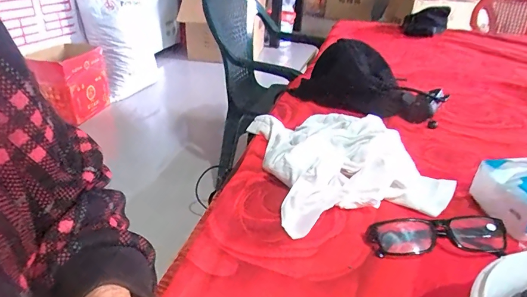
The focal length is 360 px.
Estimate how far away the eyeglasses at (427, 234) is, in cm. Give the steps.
Edges: (364, 238), (506, 235)
Real size ≈ 14.5 cm
Size in the image = √((506 − 364)² + (238 − 235)²) = 142 px
Distance = focal length × real size / size in the image = 360 × 14.5 / 142 = 36.8 cm
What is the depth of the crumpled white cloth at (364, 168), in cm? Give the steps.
Edges: (280, 210), (456, 181)
Real size ≈ 24.6 cm
Size in the image = √((456 − 280)² + (210 − 181)²) = 178 px
Distance = focal length × real size / size in the image = 360 × 24.6 / 178 = 49.8 cm
